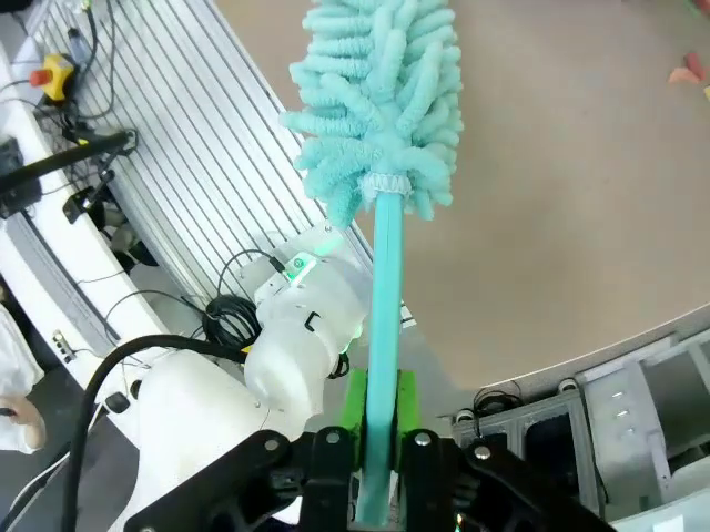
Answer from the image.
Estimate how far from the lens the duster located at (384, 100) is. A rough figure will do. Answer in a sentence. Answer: The duster located at (384, 100) is at a depth of 0.13 meters.
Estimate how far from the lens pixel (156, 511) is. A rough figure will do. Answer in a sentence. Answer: Pixel (156, 511) is at a depth of 0.08 meters.
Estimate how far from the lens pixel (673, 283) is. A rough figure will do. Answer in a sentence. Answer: Pixel (673, 283) is at a depth of 0.39 meters.
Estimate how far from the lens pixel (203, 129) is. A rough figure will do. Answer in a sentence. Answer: Pixel (203, 129) is at a depth of 0.62 meters.
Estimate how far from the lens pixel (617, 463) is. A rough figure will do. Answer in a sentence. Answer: Pixel (617, 463) is at a depth of 1.14 meters.
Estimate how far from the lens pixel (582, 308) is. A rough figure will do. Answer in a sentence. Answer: Pixel (582, 308) is at a depth of 0.45 meters.
